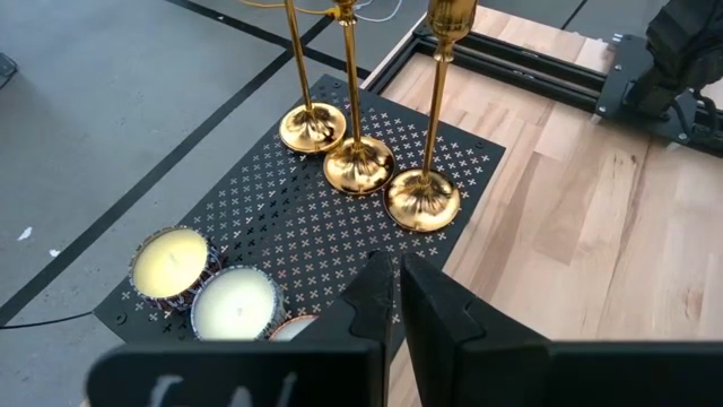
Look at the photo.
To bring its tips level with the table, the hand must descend 31.4 cm.
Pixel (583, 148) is 0.0 cm above the table.
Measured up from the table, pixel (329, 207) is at 13.6 cm.
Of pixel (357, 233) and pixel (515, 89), pixel (515, 89) is lower.
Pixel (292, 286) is 13.6 cm above the table.
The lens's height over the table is 41.8 cm.
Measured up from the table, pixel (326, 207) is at 13.6 cm.
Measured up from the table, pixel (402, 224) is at 14.0 cm.
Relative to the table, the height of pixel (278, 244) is 13.6 cm.
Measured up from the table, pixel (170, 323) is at 13.8 cm.
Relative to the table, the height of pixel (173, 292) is 17.1 cm.
